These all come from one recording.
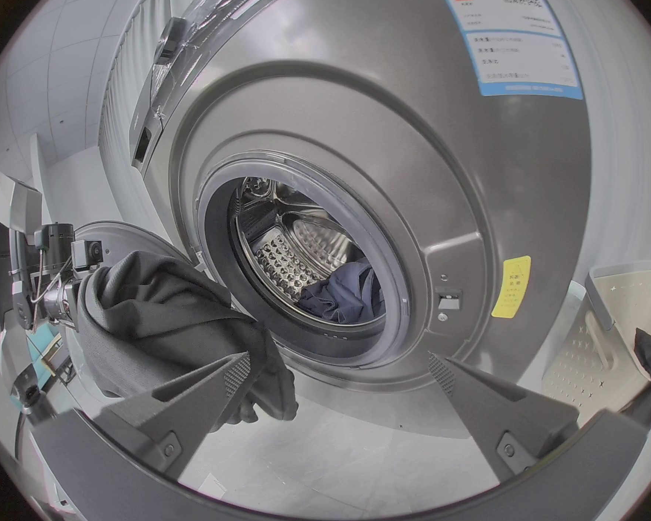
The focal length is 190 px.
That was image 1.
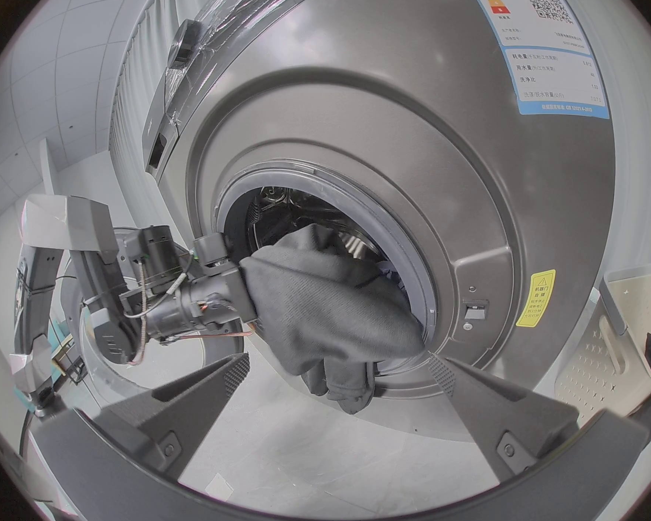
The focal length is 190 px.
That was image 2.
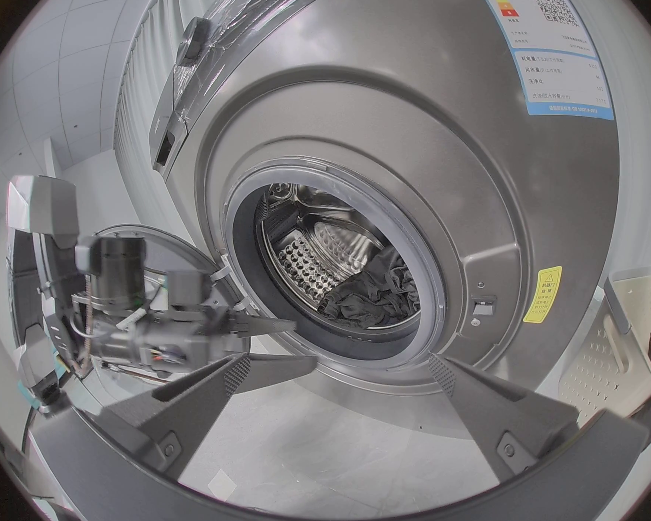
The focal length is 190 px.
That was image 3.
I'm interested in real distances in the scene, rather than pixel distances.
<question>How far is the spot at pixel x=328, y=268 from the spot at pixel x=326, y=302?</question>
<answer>About 22.1 centimeters</answer>
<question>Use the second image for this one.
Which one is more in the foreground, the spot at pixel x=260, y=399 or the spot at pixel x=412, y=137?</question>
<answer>The spot at pixel x=412, y=137</answer>
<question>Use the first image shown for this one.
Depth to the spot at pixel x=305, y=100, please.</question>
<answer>About 11.0 centimeters</answer>
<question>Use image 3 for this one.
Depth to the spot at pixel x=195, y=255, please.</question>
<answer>About 31.6 centimeters</answer>
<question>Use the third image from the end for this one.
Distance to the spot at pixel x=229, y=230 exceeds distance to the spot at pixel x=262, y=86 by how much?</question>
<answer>About 21.0 centimeters</answer>
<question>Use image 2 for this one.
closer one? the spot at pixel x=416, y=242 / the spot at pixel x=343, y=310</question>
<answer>The spot at pixel x=416, y=242</answer>
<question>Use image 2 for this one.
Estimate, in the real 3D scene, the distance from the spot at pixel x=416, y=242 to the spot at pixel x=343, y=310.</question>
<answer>About 7.8 centimeters</answer>
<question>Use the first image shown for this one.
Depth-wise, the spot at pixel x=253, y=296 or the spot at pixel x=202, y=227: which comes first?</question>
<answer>The spot at pixel x=202, y=227</answer>
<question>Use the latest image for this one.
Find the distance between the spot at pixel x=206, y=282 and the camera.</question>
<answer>About 16.3 centimeters</answer>
